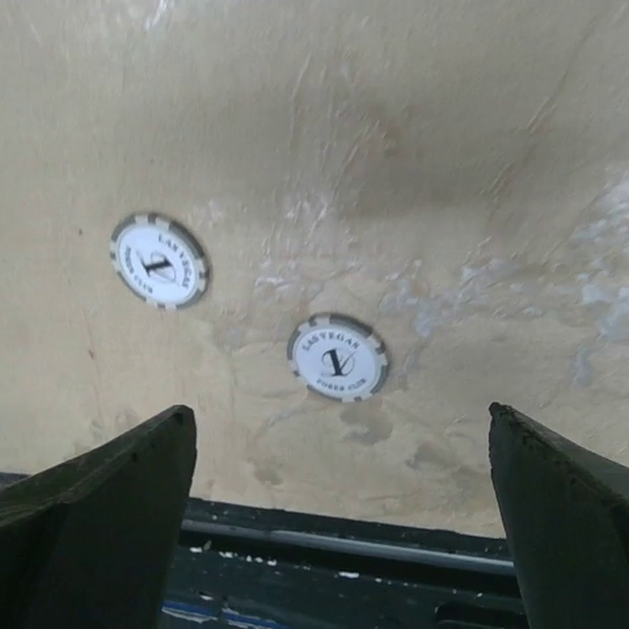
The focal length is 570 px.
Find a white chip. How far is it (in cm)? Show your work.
Pixel: (157, 254)
Opposite edges: (121, 222), (198, 299)
Size in pixels = sqrt((198 - 121)^2 + (299 - 222)^2) = 109 px
Actual size ≈ 3.9 cm
Distance from the camera = focal length * actual size / size in pixels = 570 * 3.9 / 109 = 20.4 cm
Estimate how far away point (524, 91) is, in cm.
15.3
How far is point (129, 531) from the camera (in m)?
0.101
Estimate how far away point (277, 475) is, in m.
0.270
